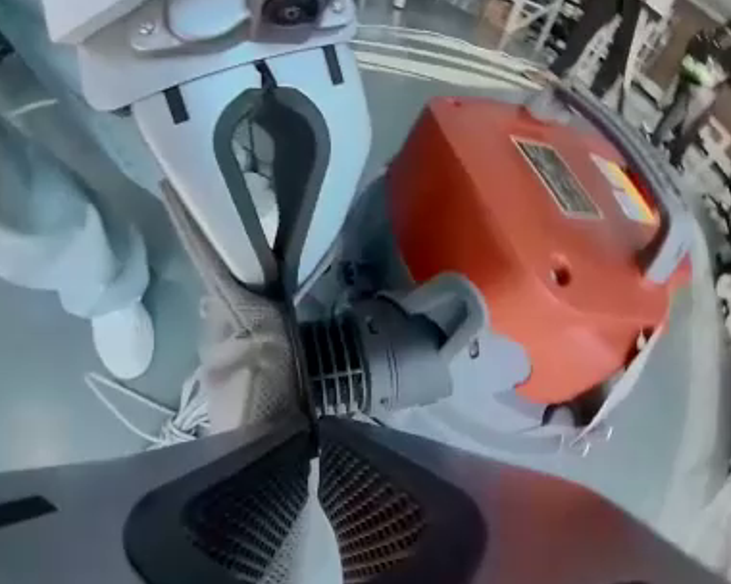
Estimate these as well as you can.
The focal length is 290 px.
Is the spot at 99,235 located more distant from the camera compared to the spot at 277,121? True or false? True
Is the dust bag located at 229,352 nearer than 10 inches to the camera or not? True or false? True
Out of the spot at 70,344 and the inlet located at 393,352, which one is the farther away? The spot at 70,344
